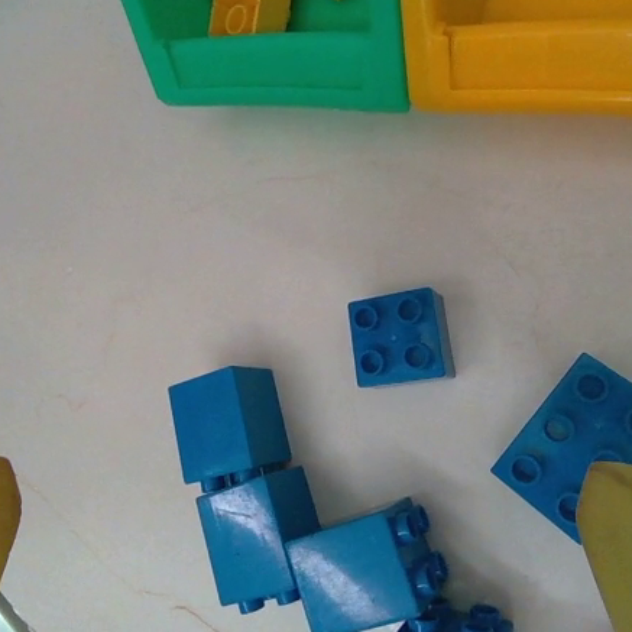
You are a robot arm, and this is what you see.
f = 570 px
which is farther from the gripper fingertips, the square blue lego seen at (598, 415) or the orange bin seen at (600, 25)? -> The orange bin
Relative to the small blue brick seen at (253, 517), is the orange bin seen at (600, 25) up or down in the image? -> Up
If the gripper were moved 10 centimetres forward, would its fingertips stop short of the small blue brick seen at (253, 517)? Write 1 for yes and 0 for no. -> 0
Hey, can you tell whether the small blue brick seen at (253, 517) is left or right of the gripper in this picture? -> Left
